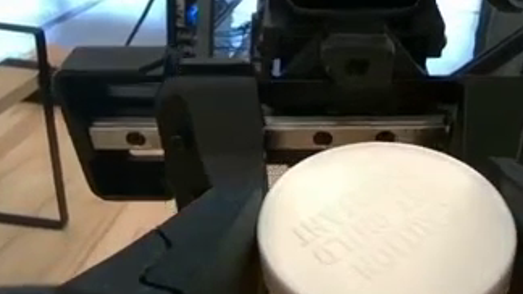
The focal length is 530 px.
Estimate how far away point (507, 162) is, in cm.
10.5
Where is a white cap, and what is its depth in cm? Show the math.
Pixel: (389, 233)
Opposite edges: (260, 247), (514, 247)
Span in the image = 514 - 260 = 254 px
Actual span ≈ 4.2 cm
Depth = focal length × actual span / span in the image = 530 × 4.2 / 254 = 8.8 cm
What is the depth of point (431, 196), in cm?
9.7
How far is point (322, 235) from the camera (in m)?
0.089
